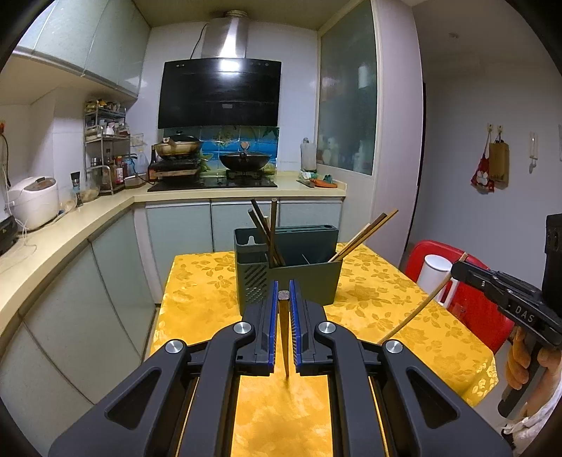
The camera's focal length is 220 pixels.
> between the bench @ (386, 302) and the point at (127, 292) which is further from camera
The point at (127, 292)
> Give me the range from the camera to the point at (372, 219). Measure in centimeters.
101.2 cm
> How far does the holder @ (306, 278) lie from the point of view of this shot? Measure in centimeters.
41.2 cm
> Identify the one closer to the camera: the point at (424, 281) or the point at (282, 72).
The point at (424, 281)
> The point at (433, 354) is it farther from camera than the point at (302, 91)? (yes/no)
No
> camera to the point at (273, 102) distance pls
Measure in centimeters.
131.9 cm
